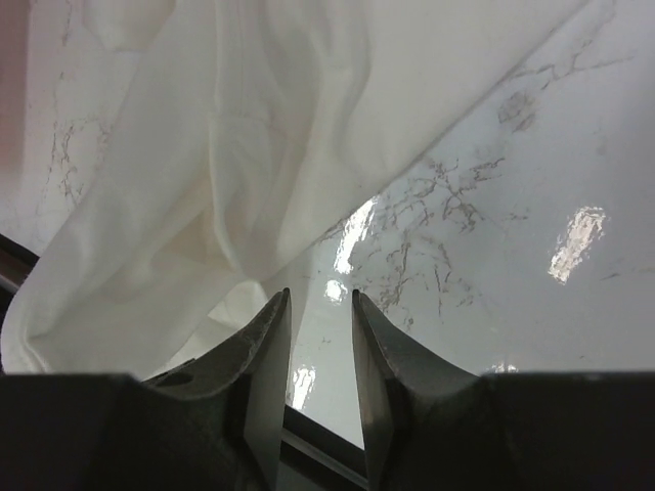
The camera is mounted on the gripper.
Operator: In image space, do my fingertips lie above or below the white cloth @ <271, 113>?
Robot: below
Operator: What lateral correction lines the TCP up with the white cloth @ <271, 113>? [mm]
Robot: left 18 millimetres
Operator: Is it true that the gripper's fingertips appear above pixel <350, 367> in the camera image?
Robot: yes
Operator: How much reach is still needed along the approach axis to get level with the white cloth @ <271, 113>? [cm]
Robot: 5 centimetres
